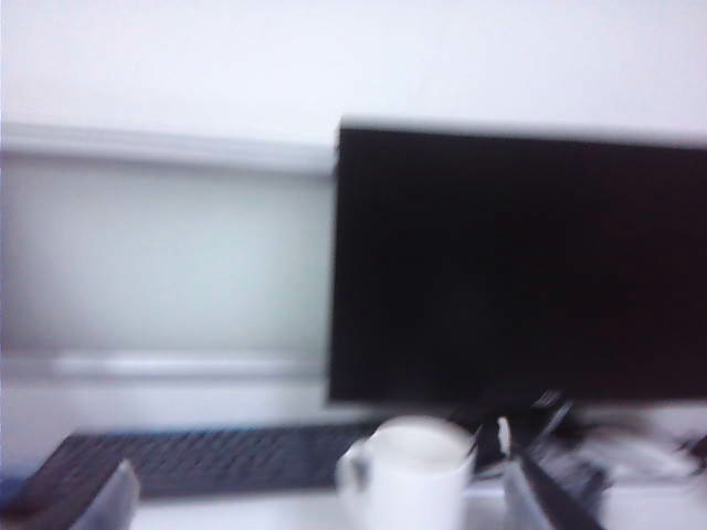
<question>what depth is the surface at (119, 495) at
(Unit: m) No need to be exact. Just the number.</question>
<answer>0.09</answer>
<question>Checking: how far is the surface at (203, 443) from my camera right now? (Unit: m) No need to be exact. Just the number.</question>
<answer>0.61</answer>
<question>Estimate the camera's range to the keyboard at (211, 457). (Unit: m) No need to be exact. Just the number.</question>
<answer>0.58</answer>
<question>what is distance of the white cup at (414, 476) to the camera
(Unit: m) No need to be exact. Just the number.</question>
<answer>0.38</answer>
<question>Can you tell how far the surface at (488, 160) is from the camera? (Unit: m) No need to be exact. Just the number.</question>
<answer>0.56</answer>
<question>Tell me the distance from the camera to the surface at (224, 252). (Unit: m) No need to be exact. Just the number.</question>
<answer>0.65</answer>
